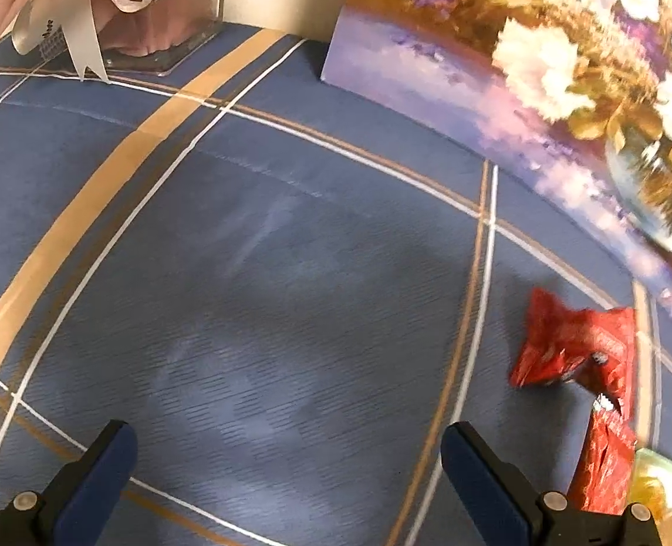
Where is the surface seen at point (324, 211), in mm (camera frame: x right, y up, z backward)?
(-6, 35, -201)

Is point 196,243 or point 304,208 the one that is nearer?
point 196,243

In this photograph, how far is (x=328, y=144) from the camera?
23.0 cm

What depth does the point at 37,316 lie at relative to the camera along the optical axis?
0.133 metres

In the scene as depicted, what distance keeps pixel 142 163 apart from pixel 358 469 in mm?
206

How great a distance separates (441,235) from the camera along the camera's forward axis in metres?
0.216

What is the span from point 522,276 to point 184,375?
0.694 ft

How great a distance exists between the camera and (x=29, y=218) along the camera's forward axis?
15.5cm

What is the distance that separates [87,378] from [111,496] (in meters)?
0.081

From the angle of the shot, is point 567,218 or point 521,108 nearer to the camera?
point 521,108

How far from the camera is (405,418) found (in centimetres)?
15.8

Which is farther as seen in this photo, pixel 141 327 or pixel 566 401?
pixel 566 401

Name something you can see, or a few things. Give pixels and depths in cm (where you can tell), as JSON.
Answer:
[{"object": "blue plaid cloth", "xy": [230, 282], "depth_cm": 16.8}, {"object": "crumpled red snack bag", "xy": [576, 346], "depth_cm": 15.6}, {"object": "patterned red packet", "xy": [603, 464]}, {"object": "flower painting", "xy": [582, 70]}, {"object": "mint-green box", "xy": [664, 475]}]

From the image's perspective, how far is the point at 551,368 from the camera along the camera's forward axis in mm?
164

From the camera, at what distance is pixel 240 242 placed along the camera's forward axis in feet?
0.588

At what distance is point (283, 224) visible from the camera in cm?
19.1

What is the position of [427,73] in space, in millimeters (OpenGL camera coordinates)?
(73, 151, -237)

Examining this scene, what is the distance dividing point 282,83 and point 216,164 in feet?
0.347
